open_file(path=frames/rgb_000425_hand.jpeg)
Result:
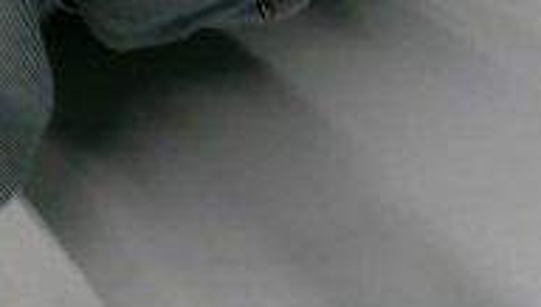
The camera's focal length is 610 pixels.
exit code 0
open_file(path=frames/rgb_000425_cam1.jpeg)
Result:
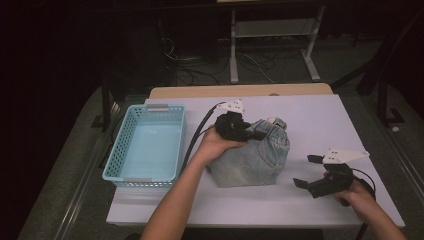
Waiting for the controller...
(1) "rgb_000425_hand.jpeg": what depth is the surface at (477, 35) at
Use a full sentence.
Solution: As far as I can tell, the surface at (477, 35) is 24.4 cm from the camera.
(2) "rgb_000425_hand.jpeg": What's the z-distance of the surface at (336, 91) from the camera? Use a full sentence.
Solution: Looking through the camera, the surface at (336, 91) is about 22.4 cm away.
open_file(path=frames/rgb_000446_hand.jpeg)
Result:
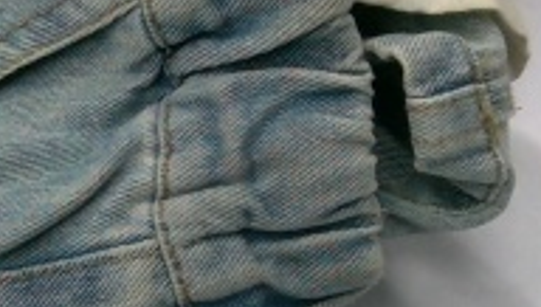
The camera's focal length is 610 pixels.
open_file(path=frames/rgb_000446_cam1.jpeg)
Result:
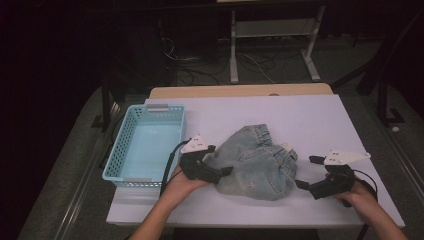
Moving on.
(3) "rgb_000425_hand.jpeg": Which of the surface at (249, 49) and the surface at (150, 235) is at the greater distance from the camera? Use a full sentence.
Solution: Between the surface at (249, 49) and the surface at (150, 235), the one lying at greater depth is the surface at (249, 49).
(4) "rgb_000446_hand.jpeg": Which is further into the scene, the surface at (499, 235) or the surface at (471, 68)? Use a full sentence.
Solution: Of the pair the surface at (499, 235) and the surface at (471, 68), the one farther out is the surface at (499, 235).
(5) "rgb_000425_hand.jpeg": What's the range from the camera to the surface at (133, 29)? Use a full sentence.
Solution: The scene depth at the surface at (133, 29) is 17.7 cm.
